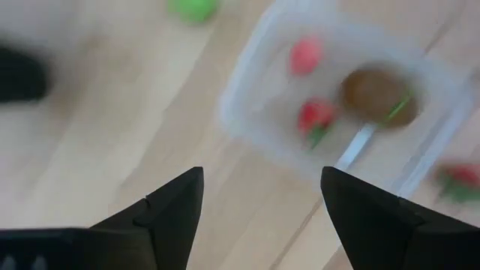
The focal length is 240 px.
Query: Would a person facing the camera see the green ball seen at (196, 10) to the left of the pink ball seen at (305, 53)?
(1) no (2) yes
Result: 1
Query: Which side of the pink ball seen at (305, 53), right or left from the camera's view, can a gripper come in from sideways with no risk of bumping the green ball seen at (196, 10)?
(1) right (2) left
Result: 1
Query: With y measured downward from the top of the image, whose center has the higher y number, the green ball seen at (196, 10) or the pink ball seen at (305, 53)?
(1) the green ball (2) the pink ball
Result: 2
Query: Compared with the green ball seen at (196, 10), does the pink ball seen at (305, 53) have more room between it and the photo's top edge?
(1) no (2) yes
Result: 2
